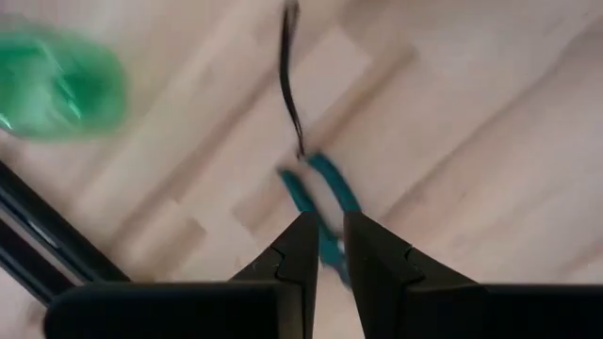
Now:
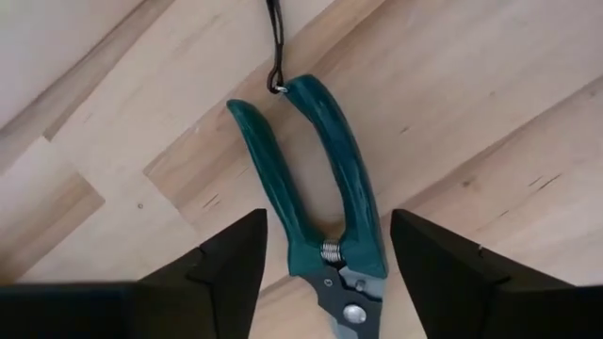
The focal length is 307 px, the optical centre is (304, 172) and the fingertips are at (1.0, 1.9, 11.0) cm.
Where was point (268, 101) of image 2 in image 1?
[297, 166]
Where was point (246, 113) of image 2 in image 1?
[285, 173]
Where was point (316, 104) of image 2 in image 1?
[324, 168]
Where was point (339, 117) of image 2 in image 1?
[337, 172]
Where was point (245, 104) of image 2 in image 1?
[284, 169]
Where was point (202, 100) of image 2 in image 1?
[260, 168]
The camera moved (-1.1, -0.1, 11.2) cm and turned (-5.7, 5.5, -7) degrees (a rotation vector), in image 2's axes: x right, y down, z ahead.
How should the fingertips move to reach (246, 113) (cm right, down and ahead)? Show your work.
Same point in image 1: (285, 173)
Lens distortion: small
With the camera's turn undone = (285, 173) rotated by (5.7, -5.5, 7) degrees = (257, 138)
Disparity in y = 138 - 113 = 25 px
Pixels from centre = 138 - 172 = -34 px
Depth = (focal length * move down - pixels from centre * move ahead) / disparity = (307 * (-0.1) - (-34) * 11.2) / 25 = (-30.7 - (-380.8)) / 25 = 350.1 / 25 = 14.0 cm
Right of the camera = (x - centre x) * depth / focal length = (246 - 304) * 14.0 / 307 = -2.6 cm
Down from the camera = (y - centre y) * depth / focal length = (113 - 172) * 14.0 / 307 = -2.7 cm
From the fingertips = (right, down, depth) - fingertips = (-2.6, -2.7, 14.0) - (1.0, 1.9, 11.0) = (-3.6, -4.6, 3.0) cm
Would the fingertips close on that exact spot? no
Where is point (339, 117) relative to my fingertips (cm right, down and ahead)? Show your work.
Same point in image 1: (337, 172)
Lens distortion: small
With the camera's turn undone = (337, 172) rotated by (5.7, -5.5, 7) degrees = (309, 144)
Disparity in x = 309 - 339 = -30 px
Pixels from centre = 309 - 304 = 5 px
Depth = (focal length * move right - pixels from centre * move ahead) / disparity = (307 * (-1.1) - 5 * 11.2) / (-30) = (-337.7 - 56) / (-30) = -393.7 / (-30) = 13.1 cm
Right of the camera = (x - centre x) * depth / focal length = (339 - 304) * 13.1 / 307 = 1.5 cm
Down from the camera = (y - centre y) * depth / focal length = (117 - 172) * 13.1 / 307 = -2.3 cm
From the fingertips = (right, down, depth) - fingertips = (1.5, -2.3, 13.1) - (1.0, 1.9, 11.0) = (0.5, -4.2, 2.1) cm
Would the fingertips close on that exact spot? no
